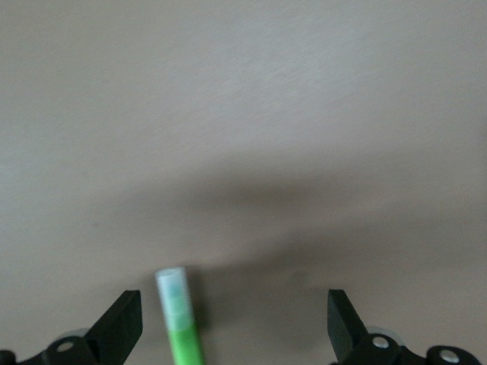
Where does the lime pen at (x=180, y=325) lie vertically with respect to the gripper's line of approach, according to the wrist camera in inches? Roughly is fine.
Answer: Roughly 1 in down.
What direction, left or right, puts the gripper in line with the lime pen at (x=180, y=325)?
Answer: Left, I think.
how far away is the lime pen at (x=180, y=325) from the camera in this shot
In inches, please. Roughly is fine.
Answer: Depth: 7 in.
